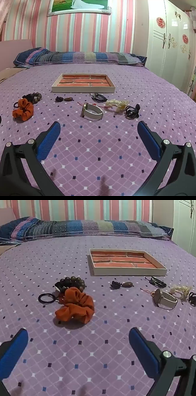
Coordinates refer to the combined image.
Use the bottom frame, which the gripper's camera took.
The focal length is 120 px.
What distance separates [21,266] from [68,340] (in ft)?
1.636

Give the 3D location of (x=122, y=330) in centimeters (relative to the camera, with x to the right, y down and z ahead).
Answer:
(5.6, 7.1, 26.0)

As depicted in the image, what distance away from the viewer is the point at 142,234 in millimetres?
1206

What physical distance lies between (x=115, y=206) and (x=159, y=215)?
70.2cm

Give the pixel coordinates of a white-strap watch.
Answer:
[164, 298]

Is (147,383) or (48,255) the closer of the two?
(147,383)

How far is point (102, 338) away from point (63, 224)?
1308mm

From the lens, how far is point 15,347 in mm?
70

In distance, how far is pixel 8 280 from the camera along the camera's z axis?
410 mm

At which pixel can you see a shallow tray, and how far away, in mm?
(129, 271), 462 mm

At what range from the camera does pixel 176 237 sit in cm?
123.5

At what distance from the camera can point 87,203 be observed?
56.25 inches

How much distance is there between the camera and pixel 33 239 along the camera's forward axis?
1.073 m

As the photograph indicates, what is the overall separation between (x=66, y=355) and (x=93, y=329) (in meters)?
0.082

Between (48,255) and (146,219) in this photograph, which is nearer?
(48,255)

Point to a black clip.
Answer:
[195, 297]

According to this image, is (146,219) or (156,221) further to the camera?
(146,219)

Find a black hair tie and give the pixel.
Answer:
(47,298)

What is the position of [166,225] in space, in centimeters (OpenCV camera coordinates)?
(99.5, -94.9, 127.2)

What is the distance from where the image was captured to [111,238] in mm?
1050

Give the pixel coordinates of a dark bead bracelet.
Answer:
(72, 282)

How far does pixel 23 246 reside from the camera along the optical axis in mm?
893

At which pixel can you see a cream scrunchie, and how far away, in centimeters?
(179, 290), 35.0 centimeters
